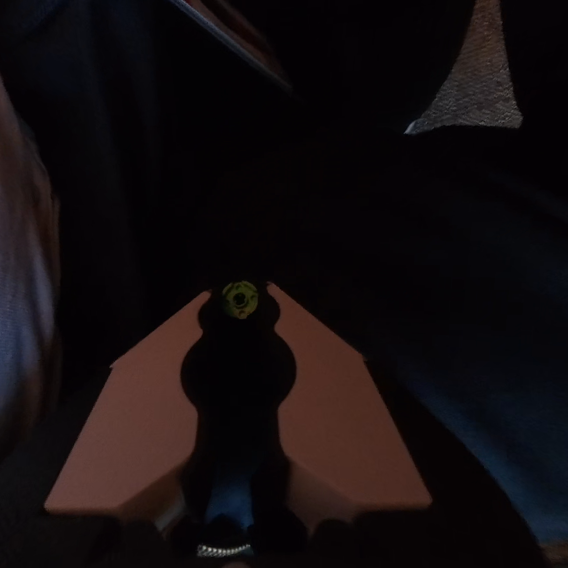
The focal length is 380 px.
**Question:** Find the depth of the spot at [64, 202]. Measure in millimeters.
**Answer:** It's 127 mm away.

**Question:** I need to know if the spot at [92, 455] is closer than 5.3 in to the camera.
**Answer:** yes

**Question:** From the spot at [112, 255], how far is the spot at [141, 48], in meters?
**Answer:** I'd say 0.071 m.

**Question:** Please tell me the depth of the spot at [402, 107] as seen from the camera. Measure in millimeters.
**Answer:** It's about 241 mm away.

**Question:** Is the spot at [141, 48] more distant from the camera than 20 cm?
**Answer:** no

